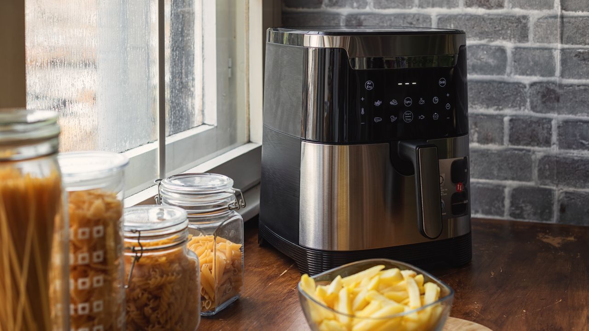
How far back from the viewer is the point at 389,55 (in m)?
0.92

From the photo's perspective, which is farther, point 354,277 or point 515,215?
point 515,215

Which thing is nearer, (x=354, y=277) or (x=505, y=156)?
(x=354, y=277)

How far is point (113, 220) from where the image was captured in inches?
25.1

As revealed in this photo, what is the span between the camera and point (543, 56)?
1261 mm

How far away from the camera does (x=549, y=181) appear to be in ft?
4.26

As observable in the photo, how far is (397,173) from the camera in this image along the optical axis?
0.94 m

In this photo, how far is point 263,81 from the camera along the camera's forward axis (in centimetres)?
140

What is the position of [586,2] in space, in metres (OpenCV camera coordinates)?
(0.57, -0.32, 1.23)

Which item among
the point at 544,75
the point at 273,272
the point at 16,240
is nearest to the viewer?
the point at 16,240

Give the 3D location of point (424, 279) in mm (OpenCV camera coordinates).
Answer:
(161, 142, 779)

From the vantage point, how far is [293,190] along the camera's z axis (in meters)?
0.99

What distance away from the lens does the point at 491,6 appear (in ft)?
4.19

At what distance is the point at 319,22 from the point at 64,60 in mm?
692

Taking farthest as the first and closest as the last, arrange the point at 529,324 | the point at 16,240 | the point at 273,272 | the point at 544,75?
the point at 544,75
the point at 273,272
the point at 529,324
the point at 16,240

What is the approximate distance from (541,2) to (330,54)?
58cm

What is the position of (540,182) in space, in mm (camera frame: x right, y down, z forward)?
(511, 36, 1306)

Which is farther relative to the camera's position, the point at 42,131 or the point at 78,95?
the point at 78,95

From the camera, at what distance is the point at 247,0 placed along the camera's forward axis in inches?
53.4

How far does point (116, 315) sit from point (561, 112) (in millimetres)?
985

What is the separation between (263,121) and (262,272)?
264 millimetres

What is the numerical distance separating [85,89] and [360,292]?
478mm

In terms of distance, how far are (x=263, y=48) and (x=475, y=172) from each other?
1.74ft
